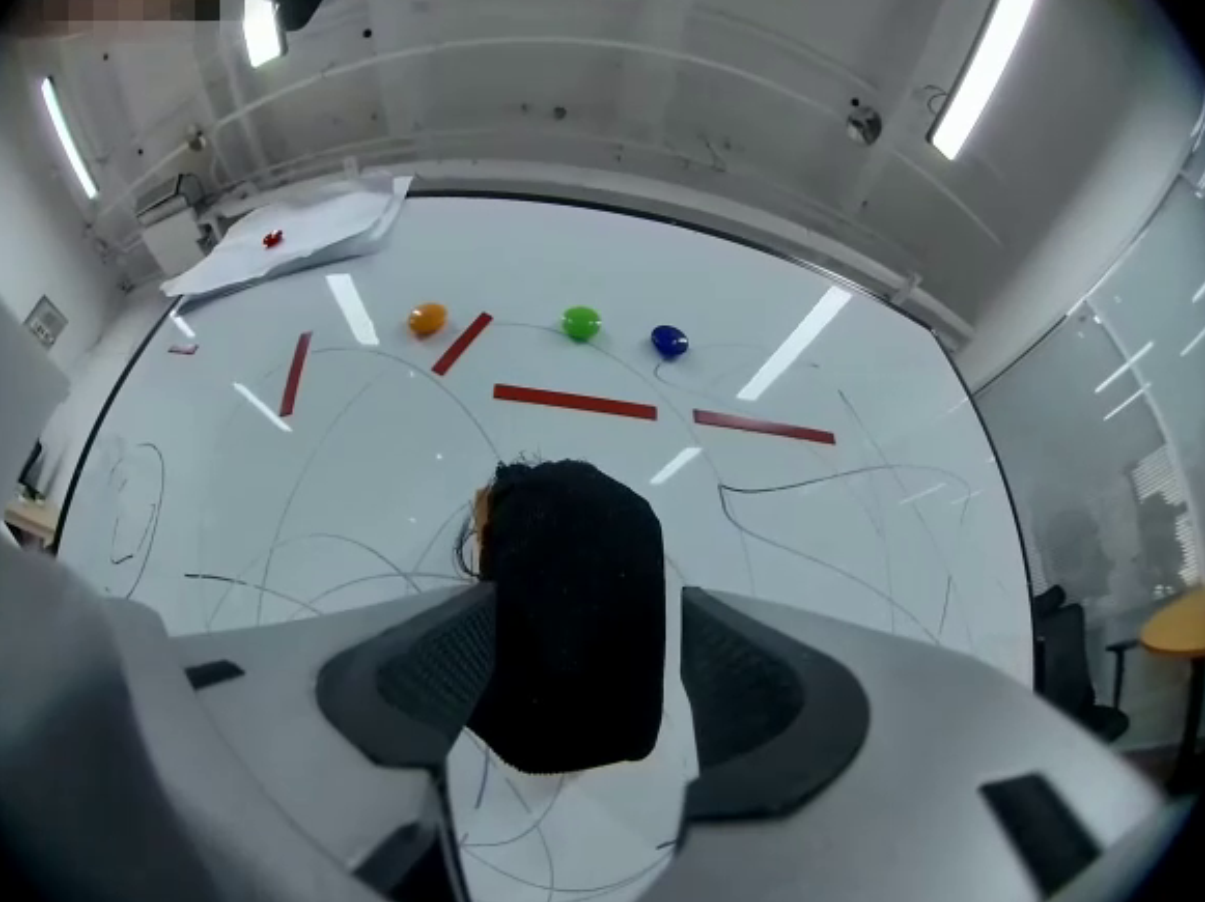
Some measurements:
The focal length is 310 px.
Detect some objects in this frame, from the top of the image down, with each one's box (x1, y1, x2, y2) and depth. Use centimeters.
orange ball: [407, 303, 448, 336]; 20.6 cm
green ball: [562, 307, 601, 342]; 21.9 cm
blue ball: [651, 326, 689, 359]; 22.3 cm

